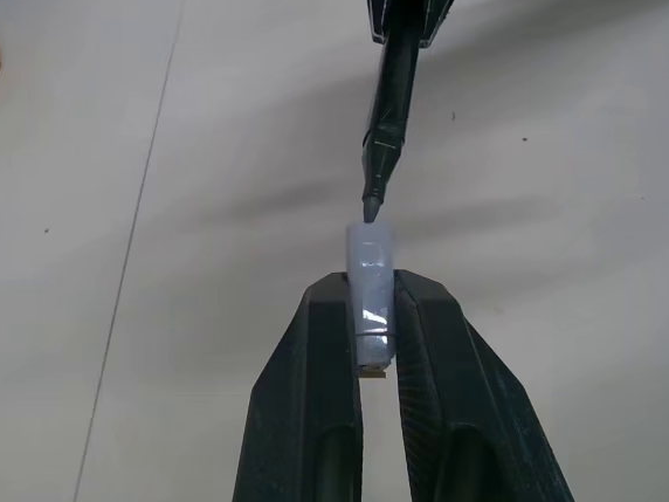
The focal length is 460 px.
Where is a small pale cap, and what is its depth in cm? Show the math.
Location: (371, 275)
Edges: (366, 223), (378, 367)
Size in pixels = √((378 − 366)² + (367 − 223)²) = 144 px
Physical size ≈ 3.1 cm
Distance = focal length × physical size ÷ size in pixels = 460 × 3.1 ÷ 144 = 9.9 cm
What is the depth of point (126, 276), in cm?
27.1
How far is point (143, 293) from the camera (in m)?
0.261
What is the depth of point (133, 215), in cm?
29.7
